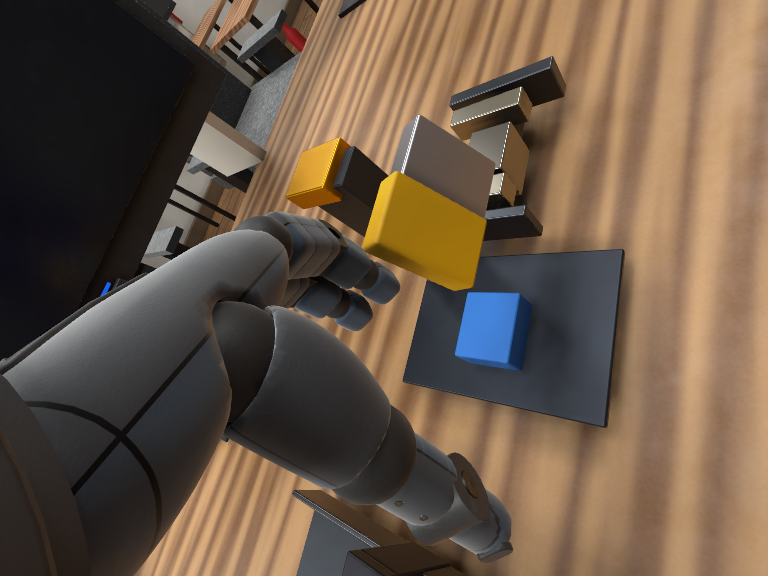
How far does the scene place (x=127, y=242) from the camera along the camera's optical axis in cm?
58.7

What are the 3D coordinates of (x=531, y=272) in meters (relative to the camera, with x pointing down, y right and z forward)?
(-0.014, 0.134, 0.353)

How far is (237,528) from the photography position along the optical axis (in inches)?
20.97

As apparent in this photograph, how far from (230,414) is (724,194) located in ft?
1.282

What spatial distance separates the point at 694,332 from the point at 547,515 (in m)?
0.178

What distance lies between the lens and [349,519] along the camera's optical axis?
35.6cm

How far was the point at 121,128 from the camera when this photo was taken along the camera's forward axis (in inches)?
22.64

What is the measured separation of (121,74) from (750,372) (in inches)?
31.50

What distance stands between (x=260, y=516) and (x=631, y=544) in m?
0.433

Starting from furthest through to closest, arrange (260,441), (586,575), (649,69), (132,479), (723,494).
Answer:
(649,69) > (586,575) > (723,494) > (260,441) > (132,479)

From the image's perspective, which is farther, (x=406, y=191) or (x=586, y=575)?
(x=586, y=575)

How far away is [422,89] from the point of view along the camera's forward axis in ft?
2.079

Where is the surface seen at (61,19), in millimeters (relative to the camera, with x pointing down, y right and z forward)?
(-363, -436, 525)

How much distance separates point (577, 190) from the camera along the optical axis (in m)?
0.389

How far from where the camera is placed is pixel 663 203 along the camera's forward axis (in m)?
0.332

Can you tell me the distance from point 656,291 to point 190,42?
2.085 m

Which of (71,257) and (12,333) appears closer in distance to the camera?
(12,333)

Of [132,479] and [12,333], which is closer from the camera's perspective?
[132,479]

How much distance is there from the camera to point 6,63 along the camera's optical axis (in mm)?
486

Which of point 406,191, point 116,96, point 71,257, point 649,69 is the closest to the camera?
point 406,191

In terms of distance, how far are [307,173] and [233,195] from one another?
321.2 cm

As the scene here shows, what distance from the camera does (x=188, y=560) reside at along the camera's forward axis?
57.7cm

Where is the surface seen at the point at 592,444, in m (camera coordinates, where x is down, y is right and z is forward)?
(0.122, 0.162, 0.302)
